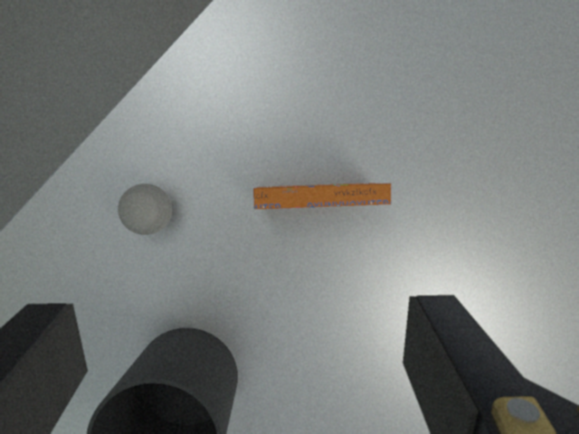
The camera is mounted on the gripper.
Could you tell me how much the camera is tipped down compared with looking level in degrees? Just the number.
85
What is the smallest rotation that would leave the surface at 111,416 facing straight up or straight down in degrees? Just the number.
90
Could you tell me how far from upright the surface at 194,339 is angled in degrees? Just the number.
0
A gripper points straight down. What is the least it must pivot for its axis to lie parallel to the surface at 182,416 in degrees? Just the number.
90
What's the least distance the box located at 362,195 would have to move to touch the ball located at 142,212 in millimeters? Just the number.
67
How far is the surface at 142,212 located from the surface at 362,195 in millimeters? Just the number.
158
